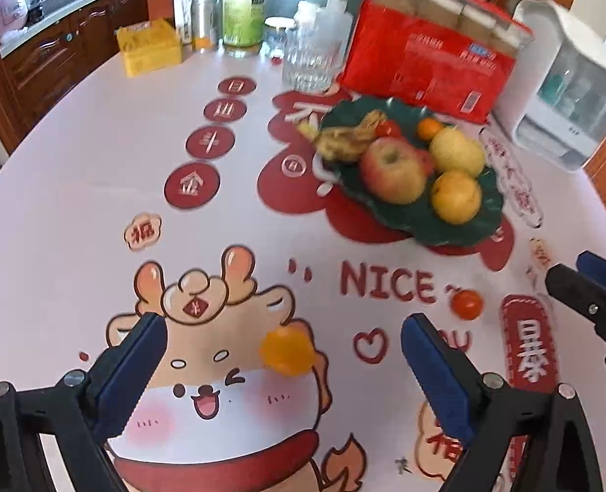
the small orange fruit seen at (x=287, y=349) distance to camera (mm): 185
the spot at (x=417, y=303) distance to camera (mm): 246
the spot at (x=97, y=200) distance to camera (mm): 246
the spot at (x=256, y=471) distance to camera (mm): 159
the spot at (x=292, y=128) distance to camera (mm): 342
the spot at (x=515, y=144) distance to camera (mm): 446
